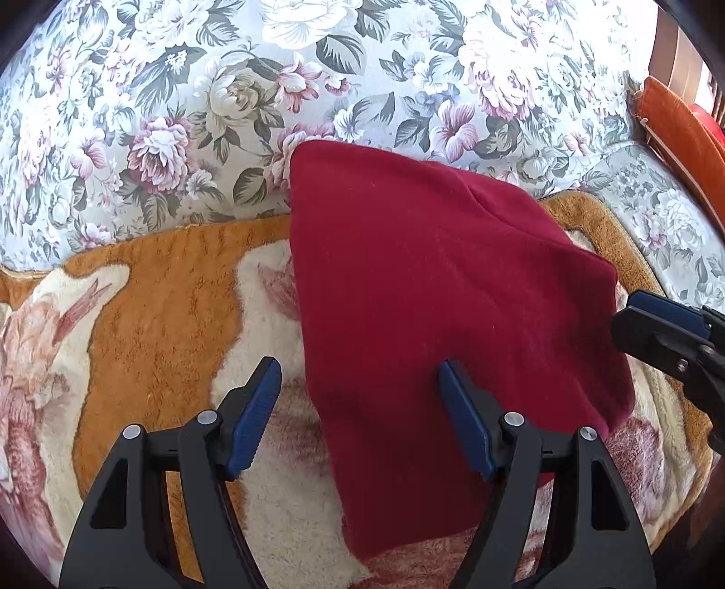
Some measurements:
Query: Compare the depth of the spot at (378, 270) and the spot at (209, 163). Which is farther?
Result: the spot at (209, 163)
Query: how far is it the spot at (209, 163) to the spot at (239, 286)
Give it in centimeters.
Result: 12.9 centimeters
Query: Check whether the spot at (331, 134) lies at a greater depth than the spot at (523, 429). True or false?
Result: true
Query: I'm checking: the spot at (231, 166) further than 9 centimeters from the camera? True or false?
Result: true
Query: What is the depth value of the spot at (188, 502), in centimeters?
Result: 4.0 centimeters
Query: depth from camera for the spot at (239, 286)
Give it in centimeters.
Result: 20.8 centimeters
